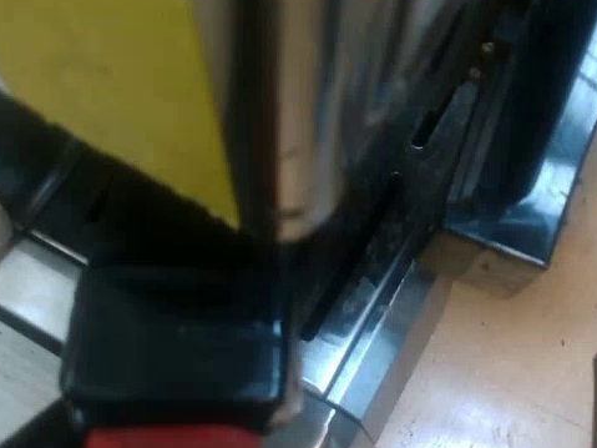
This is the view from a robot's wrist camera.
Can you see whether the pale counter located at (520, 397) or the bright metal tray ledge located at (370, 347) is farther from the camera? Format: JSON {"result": "pale counter"}
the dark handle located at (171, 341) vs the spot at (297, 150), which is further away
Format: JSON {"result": "dark handle located at (171, 341)"}
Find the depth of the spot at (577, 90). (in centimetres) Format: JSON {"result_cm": 12.2}
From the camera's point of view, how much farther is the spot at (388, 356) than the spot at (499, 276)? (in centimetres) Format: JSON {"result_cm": 11.3}
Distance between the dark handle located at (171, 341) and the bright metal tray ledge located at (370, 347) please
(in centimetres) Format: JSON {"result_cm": 15.1}
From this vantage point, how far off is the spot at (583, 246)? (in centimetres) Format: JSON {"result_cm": 31.1}
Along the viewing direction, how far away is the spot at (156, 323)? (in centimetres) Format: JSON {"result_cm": 9.5}
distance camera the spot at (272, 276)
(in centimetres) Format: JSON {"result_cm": 9.9}
